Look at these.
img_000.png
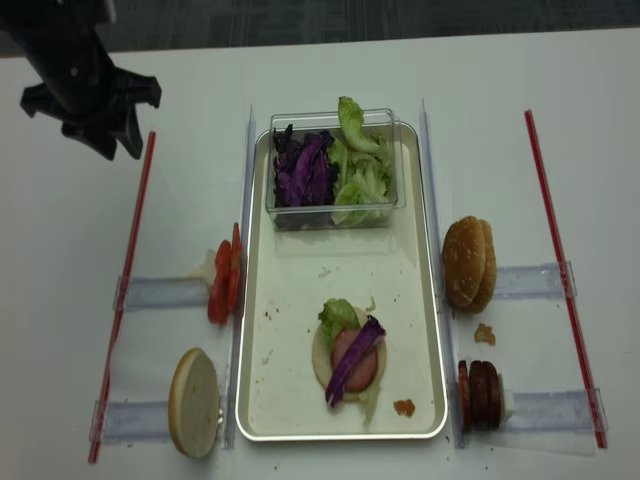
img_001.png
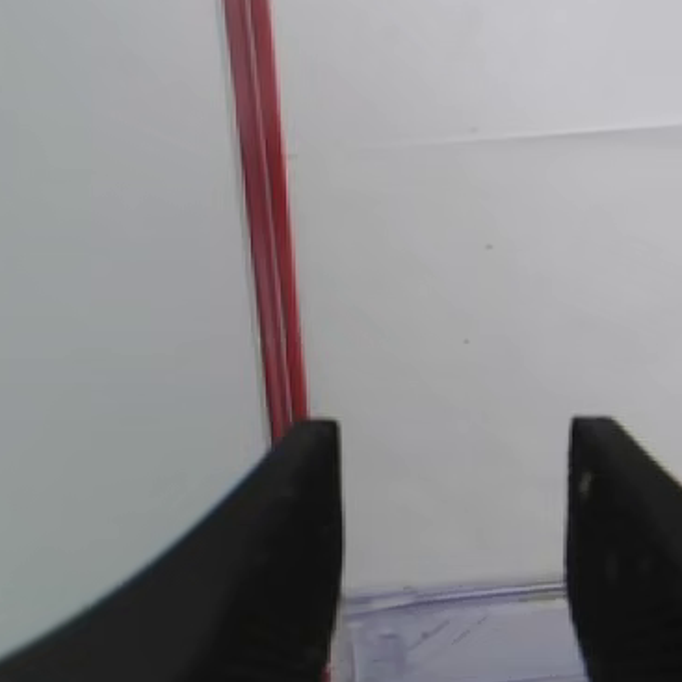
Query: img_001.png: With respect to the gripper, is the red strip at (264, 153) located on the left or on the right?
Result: That's left.
